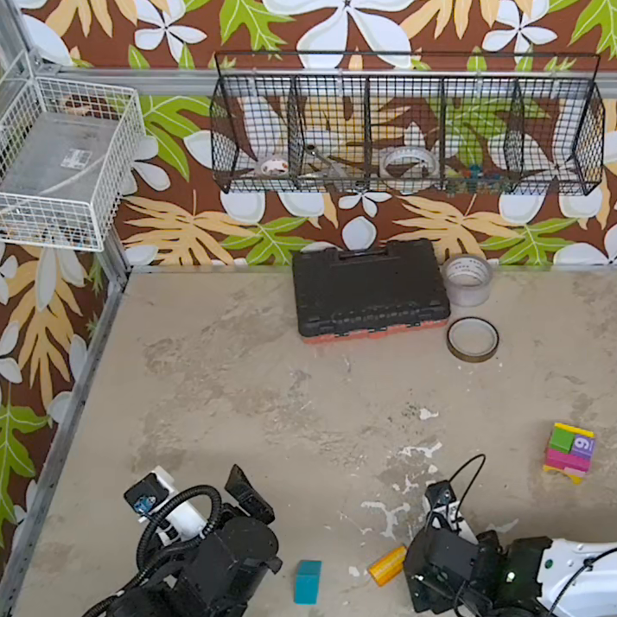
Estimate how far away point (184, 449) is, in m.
0.99
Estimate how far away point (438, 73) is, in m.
0.94
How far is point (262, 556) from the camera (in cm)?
58.6
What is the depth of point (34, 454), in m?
0.99
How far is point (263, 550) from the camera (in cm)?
59.4
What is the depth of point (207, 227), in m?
1.19
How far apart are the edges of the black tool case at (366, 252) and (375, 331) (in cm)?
18.6
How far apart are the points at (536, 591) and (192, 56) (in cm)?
85.1
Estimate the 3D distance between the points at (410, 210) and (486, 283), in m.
0.19
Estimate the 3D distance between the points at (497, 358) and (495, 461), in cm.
19.9
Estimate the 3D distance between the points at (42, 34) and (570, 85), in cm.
76.5
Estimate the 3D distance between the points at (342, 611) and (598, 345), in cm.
62.1
